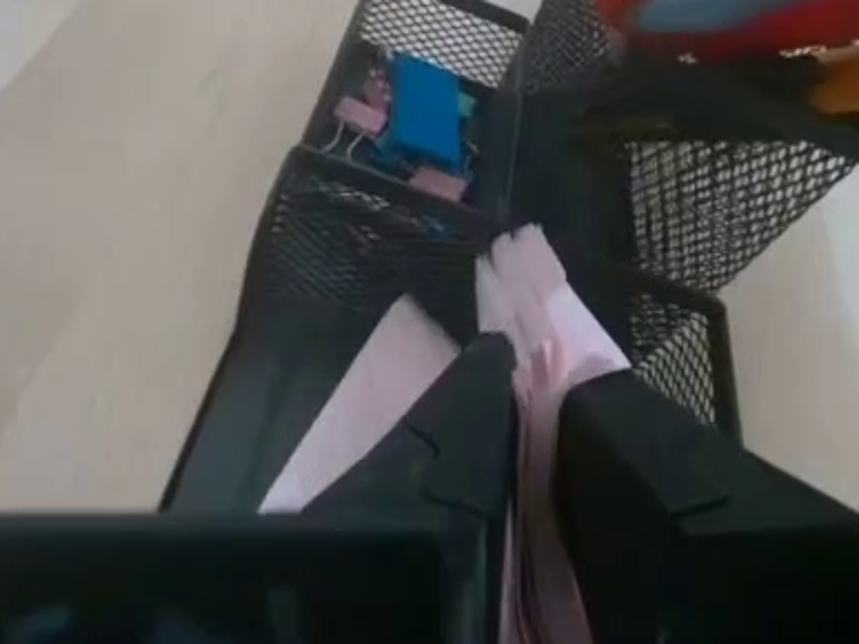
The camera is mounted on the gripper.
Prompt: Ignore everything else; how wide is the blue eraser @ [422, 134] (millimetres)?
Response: Approximately 20 mm

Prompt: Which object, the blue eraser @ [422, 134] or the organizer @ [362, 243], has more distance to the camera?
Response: The blue eraser

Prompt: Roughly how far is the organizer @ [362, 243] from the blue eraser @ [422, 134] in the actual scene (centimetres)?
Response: Approximately 5.9 cm

